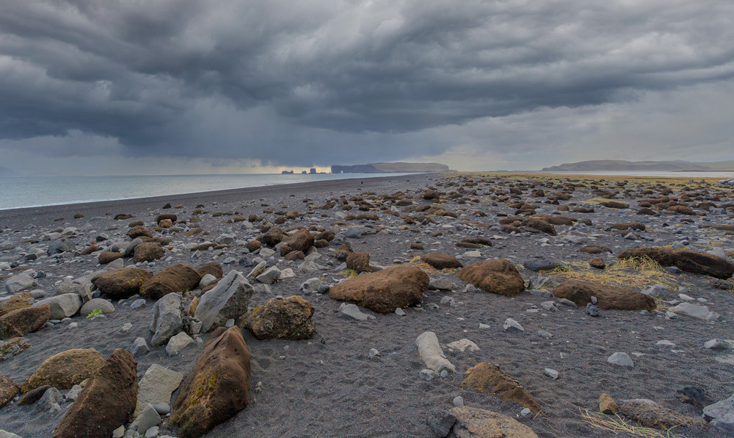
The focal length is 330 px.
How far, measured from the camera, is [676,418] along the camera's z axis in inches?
99.6

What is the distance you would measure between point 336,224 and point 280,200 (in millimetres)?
13083

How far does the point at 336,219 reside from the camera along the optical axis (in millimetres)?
13891

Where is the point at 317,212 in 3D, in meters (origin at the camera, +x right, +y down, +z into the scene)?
(-2.50, -0.35, 16.48)

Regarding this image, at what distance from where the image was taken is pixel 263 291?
573cm

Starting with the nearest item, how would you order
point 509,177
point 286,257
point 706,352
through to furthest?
point 706,352 < point 286,257 < point 509,177

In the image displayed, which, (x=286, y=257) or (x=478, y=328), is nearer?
(x=478, y=328)

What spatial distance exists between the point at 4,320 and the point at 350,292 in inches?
186

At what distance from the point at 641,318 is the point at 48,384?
23.4 feet

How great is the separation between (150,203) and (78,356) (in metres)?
25.9

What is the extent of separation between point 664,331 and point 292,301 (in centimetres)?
481

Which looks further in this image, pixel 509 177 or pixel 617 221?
pixel 509 177

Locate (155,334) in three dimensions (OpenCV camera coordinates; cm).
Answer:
(-264, 145, 409)

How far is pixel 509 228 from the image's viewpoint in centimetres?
1029

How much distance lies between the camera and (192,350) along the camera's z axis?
154 inches

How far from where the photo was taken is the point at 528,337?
4.14m

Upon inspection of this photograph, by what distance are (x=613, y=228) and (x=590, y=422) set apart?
9.76 meters

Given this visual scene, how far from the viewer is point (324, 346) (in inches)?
161

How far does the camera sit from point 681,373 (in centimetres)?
322

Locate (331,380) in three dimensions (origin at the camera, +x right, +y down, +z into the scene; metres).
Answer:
(-0.37, 1.69, 3.43)

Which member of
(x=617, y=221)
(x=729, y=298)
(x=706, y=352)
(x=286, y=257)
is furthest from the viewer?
(x=617, y=221)

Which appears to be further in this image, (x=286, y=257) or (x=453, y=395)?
(x=286, y=257)

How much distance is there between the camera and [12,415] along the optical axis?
117 inches
